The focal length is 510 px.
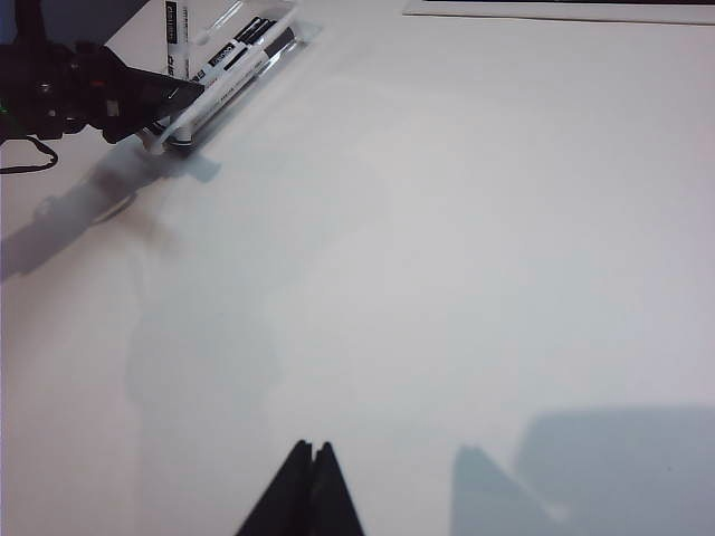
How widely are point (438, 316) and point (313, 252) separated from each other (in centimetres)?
9.3

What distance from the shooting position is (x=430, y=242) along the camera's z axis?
26.0cm

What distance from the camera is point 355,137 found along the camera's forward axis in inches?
13.25

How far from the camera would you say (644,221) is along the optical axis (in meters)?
0.21

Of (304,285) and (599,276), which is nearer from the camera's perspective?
(599,276)

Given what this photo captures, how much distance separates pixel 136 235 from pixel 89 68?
121 mm

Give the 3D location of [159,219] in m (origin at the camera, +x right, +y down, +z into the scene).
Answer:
(-0.157, -0.036, 0.391)

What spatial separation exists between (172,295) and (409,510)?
0.694ft

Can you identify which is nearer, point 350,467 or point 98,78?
point 350,467

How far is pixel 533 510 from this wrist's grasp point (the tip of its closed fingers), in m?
0.11

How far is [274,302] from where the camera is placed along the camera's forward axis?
0.941 ft

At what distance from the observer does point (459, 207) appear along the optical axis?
264 millimetres

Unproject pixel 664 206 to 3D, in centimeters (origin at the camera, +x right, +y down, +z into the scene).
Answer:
(12.6, -2.5, 21.5)

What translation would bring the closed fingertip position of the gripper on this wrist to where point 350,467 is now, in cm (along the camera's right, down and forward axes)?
(0.3, 4.7, 11.8)

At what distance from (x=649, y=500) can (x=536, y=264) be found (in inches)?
3.94

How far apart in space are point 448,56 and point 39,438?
14.00 inches

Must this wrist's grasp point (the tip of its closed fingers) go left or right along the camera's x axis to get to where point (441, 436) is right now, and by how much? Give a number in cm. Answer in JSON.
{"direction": "right", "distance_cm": 4.0}

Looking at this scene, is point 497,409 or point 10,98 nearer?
point 497,409

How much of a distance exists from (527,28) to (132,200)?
0.33m

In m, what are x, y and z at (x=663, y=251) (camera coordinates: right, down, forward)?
(0.120, -0.006, 0.204)

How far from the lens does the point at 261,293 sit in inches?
11.62

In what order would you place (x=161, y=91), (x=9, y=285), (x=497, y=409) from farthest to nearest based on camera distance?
(x=9, y=285) → (x=161, y=91) → (x=497, y=409)

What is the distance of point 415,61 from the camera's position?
0.35m

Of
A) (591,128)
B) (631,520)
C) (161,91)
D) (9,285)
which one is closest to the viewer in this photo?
(631,520)

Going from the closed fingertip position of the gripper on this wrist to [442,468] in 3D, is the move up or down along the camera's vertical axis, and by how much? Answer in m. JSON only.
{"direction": "down", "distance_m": 0.041}

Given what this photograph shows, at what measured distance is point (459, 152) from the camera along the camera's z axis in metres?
0.29

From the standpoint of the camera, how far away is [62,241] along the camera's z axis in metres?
0.44
